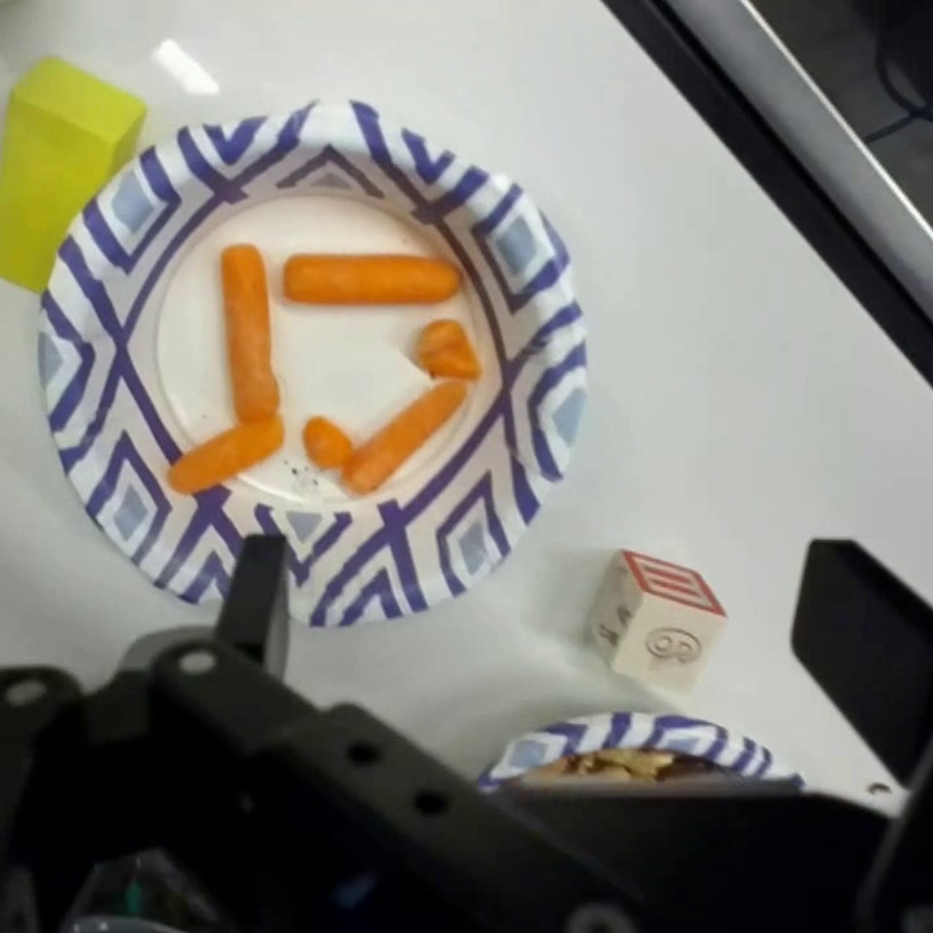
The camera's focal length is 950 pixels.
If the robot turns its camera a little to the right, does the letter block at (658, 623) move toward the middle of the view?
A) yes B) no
A
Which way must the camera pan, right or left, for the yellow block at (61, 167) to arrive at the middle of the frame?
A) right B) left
B
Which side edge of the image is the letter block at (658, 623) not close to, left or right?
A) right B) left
B
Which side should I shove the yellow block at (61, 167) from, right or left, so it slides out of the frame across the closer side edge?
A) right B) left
A
